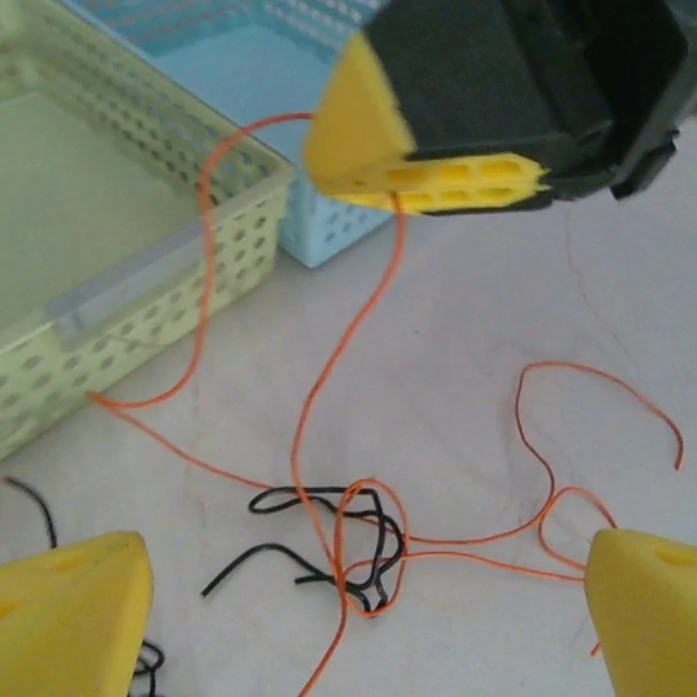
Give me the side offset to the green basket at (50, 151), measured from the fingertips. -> 22.1 centimetres to the left
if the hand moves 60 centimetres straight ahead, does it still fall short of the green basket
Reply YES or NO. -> NO
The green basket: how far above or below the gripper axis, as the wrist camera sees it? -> 2.4 centimetres up
